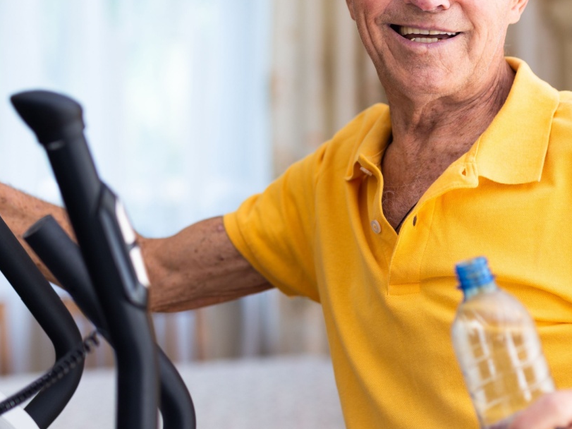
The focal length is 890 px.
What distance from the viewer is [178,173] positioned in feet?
11.8

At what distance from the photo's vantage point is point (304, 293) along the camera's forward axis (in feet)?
4.50

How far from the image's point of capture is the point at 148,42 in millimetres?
3523

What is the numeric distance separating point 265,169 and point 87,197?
3024mm

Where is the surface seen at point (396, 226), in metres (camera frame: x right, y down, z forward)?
(0.14, 0.02, 1.12)

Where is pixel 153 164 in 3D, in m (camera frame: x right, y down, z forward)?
(-0.53, -0.20, 3.55)

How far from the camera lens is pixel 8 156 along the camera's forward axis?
3.42 m

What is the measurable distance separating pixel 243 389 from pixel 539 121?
1.73 meters

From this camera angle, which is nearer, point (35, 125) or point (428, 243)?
point (35, 125)

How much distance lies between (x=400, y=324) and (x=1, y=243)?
1.50 feet

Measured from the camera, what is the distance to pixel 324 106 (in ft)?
11.8

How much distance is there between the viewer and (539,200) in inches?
38.2

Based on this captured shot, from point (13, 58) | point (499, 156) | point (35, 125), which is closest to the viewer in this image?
point (35, 125)

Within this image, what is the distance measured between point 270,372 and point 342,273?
1644 mm

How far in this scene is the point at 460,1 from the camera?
109cm

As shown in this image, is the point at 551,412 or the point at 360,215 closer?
the point at 551,412

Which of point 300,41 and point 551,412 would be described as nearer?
point 551,412

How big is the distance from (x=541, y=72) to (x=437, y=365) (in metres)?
2.89

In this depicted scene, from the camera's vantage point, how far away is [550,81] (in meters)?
3.65

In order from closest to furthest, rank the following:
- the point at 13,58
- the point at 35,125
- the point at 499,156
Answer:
the point at 35,125, the point at 499,156, the point at 13,58

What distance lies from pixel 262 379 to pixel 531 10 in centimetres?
194

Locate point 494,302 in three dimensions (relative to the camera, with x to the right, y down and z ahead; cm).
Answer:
(18, 8, 79)

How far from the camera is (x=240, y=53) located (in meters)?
3.60
